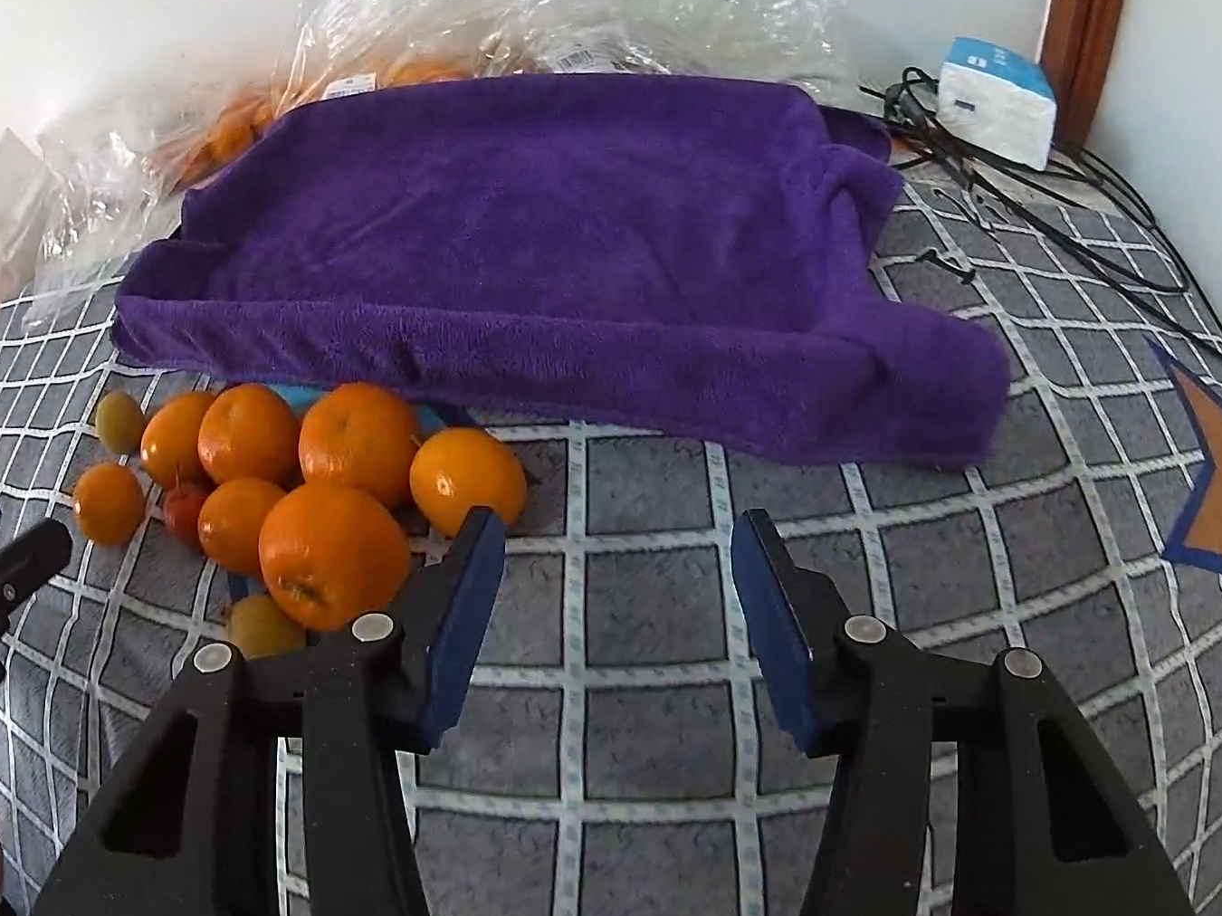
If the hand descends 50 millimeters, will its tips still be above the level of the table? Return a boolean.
False

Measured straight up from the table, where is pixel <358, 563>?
Around 28 millimeters

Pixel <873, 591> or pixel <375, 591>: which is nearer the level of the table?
Pixel <873, 591>

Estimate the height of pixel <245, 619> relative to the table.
Around 21 millimeters

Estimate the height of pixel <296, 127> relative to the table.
Around 40 millimeters

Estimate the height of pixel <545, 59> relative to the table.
Around 41 millimeters

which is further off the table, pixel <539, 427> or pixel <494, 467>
Pixel <494, 467>

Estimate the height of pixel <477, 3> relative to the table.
Around 73 millimeters

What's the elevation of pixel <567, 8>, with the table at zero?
Around 63 millimeters

